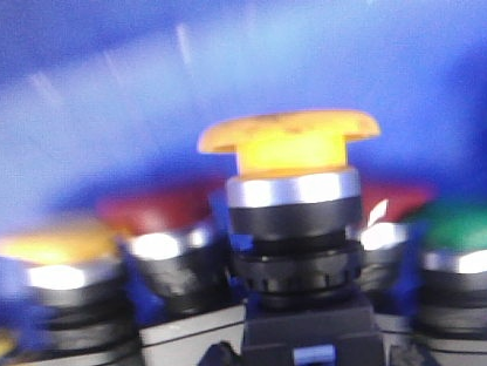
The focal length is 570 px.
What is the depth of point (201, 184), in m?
0.190
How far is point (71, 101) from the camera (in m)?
0.191
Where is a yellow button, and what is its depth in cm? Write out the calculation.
Location: (294, 143)
Opposite edges: (202, 152), (375, 135)
Size in pixels = √((375 - 202)² + (152 - 135)²) = 174 px
Physical size ≈ 3.7 cm
Distance = focal length · physical size / size in pixels = 570 · 3.7 / 174 = 12.1 cm
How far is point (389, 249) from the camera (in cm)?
17.8
